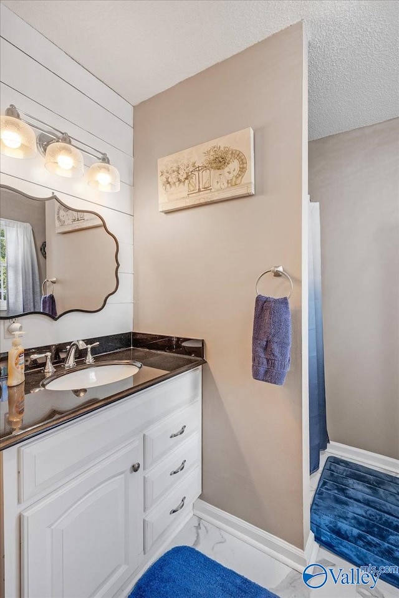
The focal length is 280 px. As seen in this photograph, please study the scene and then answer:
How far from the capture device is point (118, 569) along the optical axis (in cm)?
108

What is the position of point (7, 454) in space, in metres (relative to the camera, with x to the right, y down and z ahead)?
(-0.52, 0.42, 0.76)

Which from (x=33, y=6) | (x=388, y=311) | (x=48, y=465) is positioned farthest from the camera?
(x=388, y=311)

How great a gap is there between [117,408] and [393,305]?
6.35 ft

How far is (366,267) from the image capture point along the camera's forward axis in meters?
2.08

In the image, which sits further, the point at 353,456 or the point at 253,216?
the point at 353,456

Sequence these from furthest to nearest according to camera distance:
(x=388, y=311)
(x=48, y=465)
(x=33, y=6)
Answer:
1. (x=388, y=311)
2. (x=33, y=6)
3. (x=48, y=465)

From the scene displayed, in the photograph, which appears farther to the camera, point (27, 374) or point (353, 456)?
point (353, 456)

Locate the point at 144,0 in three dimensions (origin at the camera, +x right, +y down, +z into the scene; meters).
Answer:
(-0.23, -1.26, 1.20)

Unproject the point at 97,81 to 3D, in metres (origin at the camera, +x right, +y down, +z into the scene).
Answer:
(-0.58, -1.24, 1.62)

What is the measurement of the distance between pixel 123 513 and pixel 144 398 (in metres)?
0.43

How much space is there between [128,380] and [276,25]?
174 cm

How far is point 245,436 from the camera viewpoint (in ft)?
4.76

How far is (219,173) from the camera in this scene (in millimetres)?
1471

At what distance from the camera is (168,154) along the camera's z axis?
1.70m

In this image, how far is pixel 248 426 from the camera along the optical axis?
4.74 feet

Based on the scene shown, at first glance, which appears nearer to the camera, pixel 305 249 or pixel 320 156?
pixel 305 249

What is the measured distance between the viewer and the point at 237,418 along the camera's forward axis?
58.2 inches

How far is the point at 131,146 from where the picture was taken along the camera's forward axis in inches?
72.9

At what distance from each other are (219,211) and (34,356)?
3.72ft

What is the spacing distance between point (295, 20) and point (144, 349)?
184cm

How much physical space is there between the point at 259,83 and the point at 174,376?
1.49 m

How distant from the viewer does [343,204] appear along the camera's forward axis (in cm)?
215
